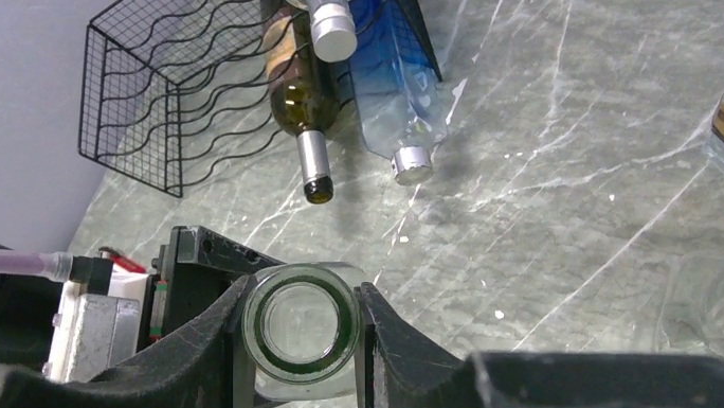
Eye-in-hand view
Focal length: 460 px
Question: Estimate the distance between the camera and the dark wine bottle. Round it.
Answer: Approximately 0.47 m.

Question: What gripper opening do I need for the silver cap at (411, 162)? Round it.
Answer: About 0.03 m.

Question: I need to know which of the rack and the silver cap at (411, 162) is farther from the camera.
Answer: The more distant is the rack.

